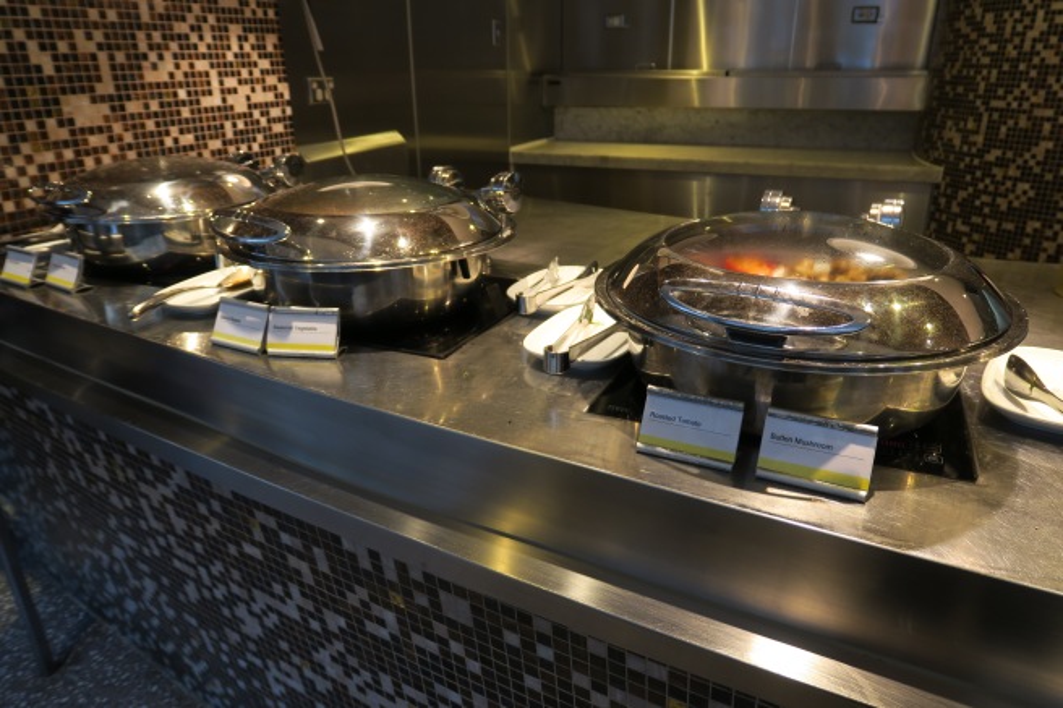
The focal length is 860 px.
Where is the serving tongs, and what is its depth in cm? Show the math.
Pixel: (170, 292)
Opposite edges: (130, 310), (253, 272)
Size in the image = √((253 - 130)² + (310 - 272)²) = 129 px
Real size ≈ 18.1 cm
Distance from the camera = focal length · real size / size in the image = 860 · 18.1 / 129 = 120.7 cm
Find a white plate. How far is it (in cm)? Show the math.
Pixel: (595, 326)
Opposite edges: (529, 332), (626, 344)
Size in the image = √((626 - 529)² + (344 - 332)²) = 98 px
Real size ≈ 11.2 cm
Distance from the camera = focal length · real size / size in the image = 860 · 11.2 / 98 = 98.3 cm
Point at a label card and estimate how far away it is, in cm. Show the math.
Pixel: (819, 454)
Opposite edges: (760, 441), (874, 465)
Size in the image = √((874 - 760)² + (465 - 441)²) = 116 px
Real size ≈ 9.9 cm
Distance from the camera = focal length · real size / size in the image = 860 · 9.9 / 116 = 73.4 cm
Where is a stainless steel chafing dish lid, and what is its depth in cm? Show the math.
Pixel: (809, 292)
Opposite edges: (605, 276), (1023, 311)
Size in the image = √((1023 - 605)² + (311 - 276)²) = 419 px
Real size ≈ 37.4 cm
Distance from the camera = focal length · real size / size in the image = 860 · 37.4 / 419 = 76.8 cm
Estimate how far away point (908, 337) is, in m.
0.72
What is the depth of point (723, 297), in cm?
74.8
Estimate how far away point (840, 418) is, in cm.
75.3
